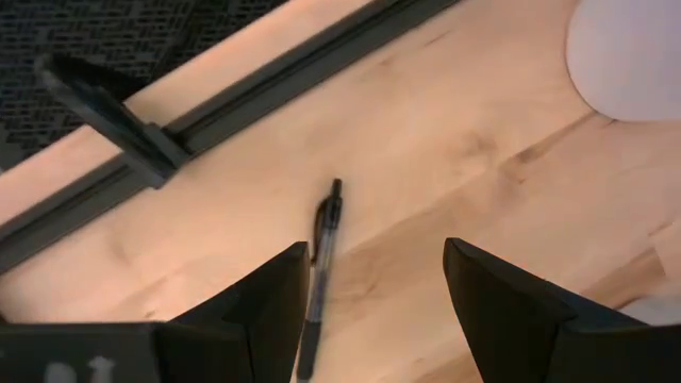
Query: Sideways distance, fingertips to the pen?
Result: Left: 0.021 m
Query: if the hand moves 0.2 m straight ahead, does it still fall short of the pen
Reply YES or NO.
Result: NO
